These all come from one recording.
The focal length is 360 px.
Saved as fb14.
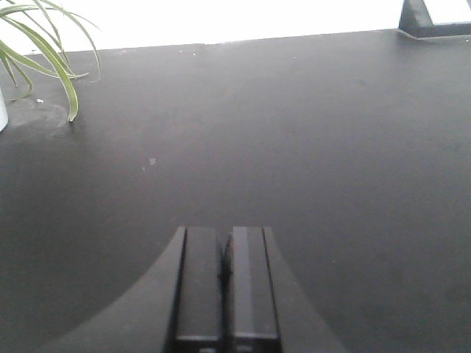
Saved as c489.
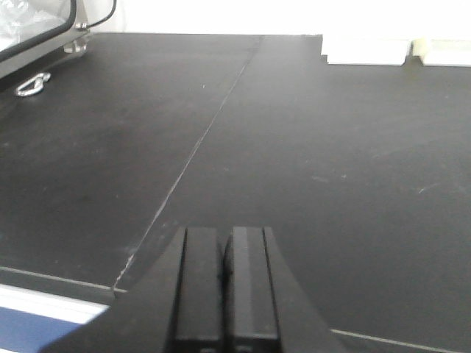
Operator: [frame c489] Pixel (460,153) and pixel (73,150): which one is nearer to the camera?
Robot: pixel (460,153)
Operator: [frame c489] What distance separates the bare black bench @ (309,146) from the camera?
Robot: about 43.5 cm
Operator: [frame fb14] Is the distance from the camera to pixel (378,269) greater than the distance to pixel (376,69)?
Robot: no
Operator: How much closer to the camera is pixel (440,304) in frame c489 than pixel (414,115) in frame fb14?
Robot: 21.0 cm
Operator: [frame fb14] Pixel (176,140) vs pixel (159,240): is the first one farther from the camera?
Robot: yes
